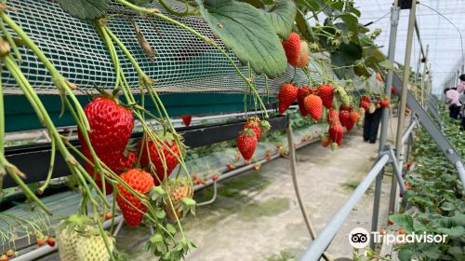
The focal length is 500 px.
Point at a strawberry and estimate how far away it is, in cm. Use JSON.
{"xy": [108, 126], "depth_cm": 41.8}
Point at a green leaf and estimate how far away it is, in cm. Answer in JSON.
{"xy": [345, 58], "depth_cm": 99.2}
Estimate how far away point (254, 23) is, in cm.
46.6
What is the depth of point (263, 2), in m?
0.648
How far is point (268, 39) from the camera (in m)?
0.463
